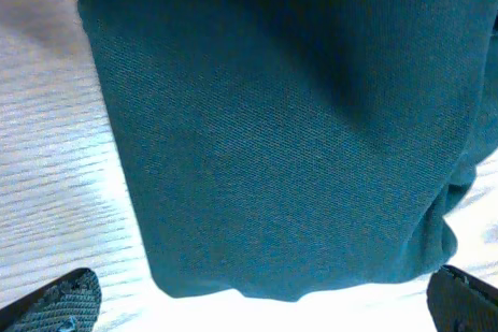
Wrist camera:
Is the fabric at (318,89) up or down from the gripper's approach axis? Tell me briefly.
Move up.
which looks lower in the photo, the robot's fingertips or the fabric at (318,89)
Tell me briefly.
The robot's fingertips are lower in the photo.
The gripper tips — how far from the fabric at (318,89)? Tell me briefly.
The fabric at (318,89) sits 9.0 cm from the gripper's fingertips.
